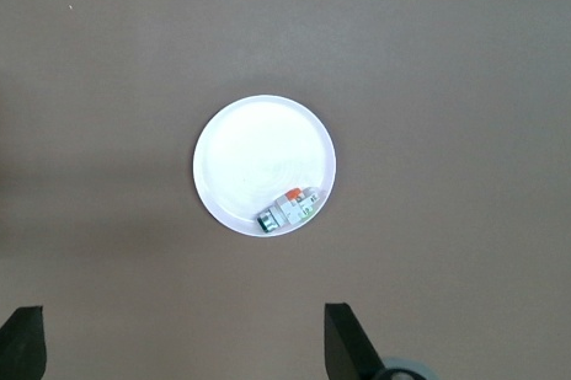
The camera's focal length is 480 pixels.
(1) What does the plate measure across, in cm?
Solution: 18.4 centimetres
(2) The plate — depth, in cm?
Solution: 62.6 centimetres
